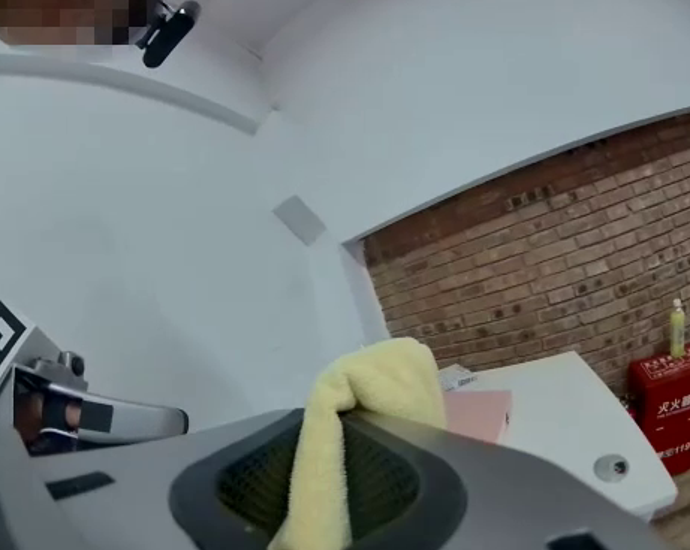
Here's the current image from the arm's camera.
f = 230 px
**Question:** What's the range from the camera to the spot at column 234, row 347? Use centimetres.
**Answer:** 58.7 centimetres

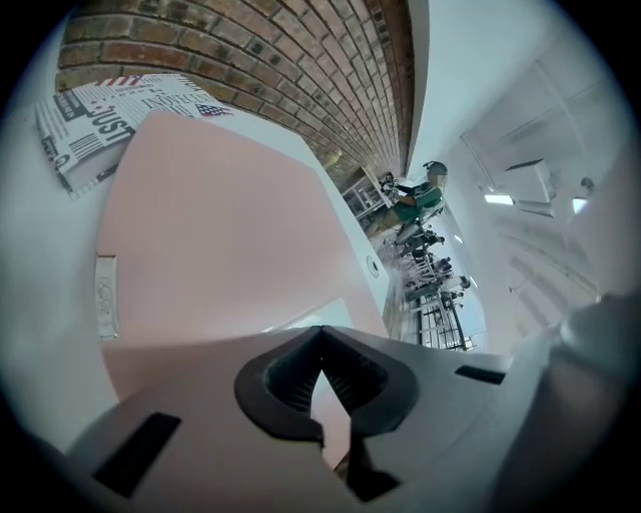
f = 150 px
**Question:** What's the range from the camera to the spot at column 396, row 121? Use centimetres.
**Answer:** 95.0 centimetres

